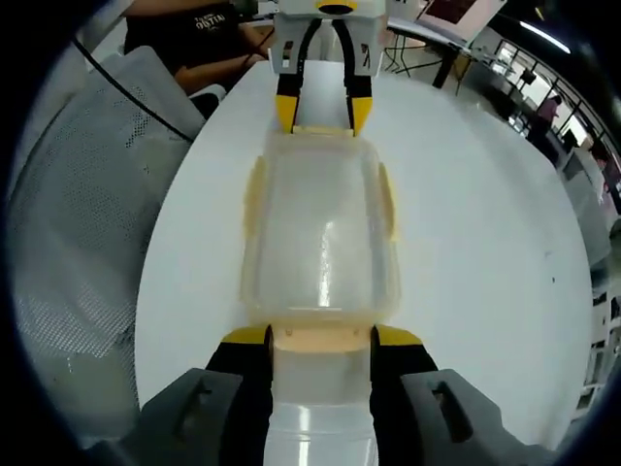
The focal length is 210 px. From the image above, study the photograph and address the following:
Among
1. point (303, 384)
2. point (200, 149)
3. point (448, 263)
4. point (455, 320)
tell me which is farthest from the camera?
point (200, 149)

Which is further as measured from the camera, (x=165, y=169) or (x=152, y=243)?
(x=165, y=169)

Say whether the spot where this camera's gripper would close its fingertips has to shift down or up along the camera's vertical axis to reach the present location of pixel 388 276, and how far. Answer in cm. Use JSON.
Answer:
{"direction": "up", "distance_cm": 2.4}

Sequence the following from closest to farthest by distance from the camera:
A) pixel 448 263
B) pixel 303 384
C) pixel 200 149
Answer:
pixel 303 384, pixel 448 263, pixel 200 149

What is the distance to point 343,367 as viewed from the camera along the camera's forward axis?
131 mm

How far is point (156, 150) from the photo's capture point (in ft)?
0.572

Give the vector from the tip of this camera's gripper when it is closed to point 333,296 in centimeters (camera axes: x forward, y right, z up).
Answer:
(1.4, -0.1, 1.3)

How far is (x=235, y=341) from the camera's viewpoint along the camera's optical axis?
0.084 metres

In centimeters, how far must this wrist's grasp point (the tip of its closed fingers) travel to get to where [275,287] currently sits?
5.0

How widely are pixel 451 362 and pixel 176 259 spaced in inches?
10.55

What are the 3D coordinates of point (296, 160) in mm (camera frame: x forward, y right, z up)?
(194, -22, 76)

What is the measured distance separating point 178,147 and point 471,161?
426mm

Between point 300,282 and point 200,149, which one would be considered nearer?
point 300,282

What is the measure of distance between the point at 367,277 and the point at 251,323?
9.4cm

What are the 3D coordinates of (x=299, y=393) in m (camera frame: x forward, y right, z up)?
(0.120, -0.014, -0.117)

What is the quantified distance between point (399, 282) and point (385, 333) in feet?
0.244

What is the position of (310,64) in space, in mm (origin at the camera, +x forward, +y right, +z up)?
(336, -17, 380)

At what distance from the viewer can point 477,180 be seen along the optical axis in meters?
0.228

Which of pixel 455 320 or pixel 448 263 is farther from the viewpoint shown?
pixel 448 263

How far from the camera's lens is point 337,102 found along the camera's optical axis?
26.1 centimetres

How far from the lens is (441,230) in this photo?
7.29 inches

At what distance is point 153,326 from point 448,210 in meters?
0.321

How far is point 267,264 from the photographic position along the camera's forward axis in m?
0.150

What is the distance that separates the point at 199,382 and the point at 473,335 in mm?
220

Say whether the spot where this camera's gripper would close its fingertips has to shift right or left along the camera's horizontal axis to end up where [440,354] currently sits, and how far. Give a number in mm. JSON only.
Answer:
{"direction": "right", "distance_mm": 95}

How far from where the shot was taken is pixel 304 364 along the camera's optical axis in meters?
0.130

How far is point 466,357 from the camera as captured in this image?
5.26 inches
